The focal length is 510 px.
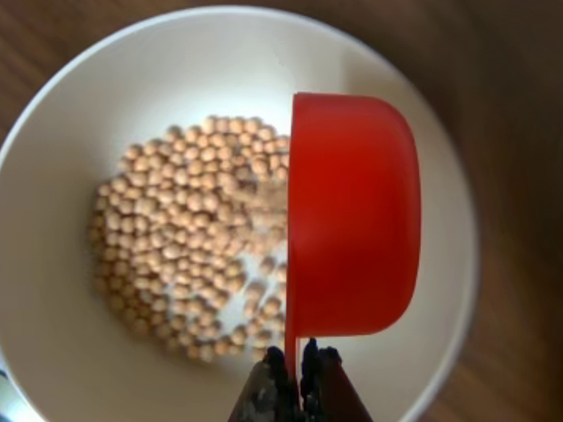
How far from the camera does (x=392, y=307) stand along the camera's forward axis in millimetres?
103

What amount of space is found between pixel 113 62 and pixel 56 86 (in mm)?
21

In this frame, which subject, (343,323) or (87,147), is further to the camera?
(87,147)

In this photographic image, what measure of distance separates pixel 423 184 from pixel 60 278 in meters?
0.144

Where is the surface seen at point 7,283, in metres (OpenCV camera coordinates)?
(-0.091, 0.024, 0.169)

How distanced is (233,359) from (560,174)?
0.221 m

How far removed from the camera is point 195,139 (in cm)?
22.9

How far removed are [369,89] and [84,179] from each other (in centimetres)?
11.8

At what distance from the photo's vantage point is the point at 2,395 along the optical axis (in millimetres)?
241

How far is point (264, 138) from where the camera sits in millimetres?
235

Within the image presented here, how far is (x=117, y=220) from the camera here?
22.0 cm

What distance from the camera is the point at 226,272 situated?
0.760 ft

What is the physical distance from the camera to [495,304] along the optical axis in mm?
298

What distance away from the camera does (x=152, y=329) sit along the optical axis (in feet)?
0.743

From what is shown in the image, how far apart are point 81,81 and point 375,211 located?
0.120 meters

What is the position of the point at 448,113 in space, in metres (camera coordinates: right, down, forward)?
(0.096, -0.056, 0.294)

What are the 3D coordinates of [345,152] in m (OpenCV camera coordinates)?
(0.013, -0.012, 0.102)

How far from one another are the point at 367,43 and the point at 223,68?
0.386ft

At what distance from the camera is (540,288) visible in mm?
302

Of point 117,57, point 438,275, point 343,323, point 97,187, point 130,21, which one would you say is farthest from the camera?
point 130,21

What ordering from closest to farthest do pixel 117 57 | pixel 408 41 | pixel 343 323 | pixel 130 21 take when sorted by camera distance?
pixel 343 323
pixel 117 57
pixel 130 21
pixel 408 41

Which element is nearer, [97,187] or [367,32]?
[97,187]

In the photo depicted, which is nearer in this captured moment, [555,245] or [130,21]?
[130,21]
